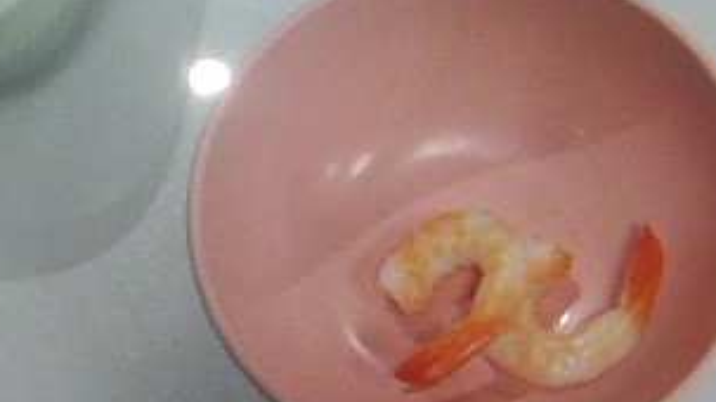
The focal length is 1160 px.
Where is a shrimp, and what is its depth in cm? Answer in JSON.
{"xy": [547, 358], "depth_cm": 29.5}
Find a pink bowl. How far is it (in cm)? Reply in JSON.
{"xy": [464, 81], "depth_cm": 31.8}
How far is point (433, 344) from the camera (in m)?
0.296
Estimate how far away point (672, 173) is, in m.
0.298
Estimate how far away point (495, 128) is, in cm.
32.4
